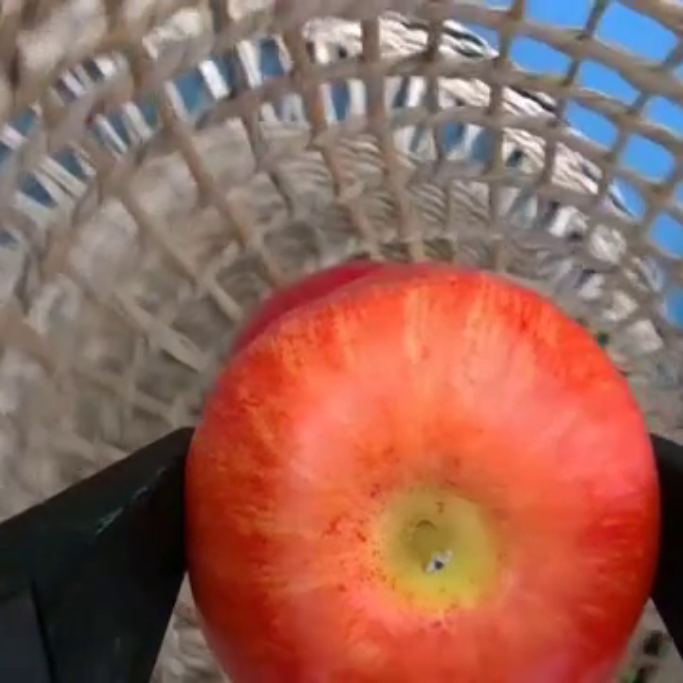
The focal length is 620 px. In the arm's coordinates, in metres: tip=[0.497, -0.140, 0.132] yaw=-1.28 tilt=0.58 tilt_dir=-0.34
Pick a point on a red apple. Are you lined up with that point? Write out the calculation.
Red apple: at (424, 501)
Going straight down, the gripper lands at: (401, 449)
Offset right in the picture ≈ -0.010 m, after correcting for the viewing angle (in raw pixels, the point is right of the landing spot)
Offset up in the picture ≈ -0.005 m
Picture right, in the arm's axes = (cos(yaw), sin(yaw)) = (cos(-1.28), sin(-1.28)) = (0.287, -0.958)
Picture up, in the arm's axes = (-sin(yaw), cos(yaw)) = (0.958, 0.287)
Move = offset right × picture right + offset up × picture up = -0.010 × (0.287, -0.958) + (-0.005) × (0.958, 0.287) = (-0.008, 0.008) m
Goal = tip + move = (0.497, -0.140) + (-0.008, 0.008) = (0.489, -0.132) m
Distance to move = √((-0.008)² + 0.008²) = 0.011 m
Lined up (within 0.02 m)? 0.011 < 0.02, so yes
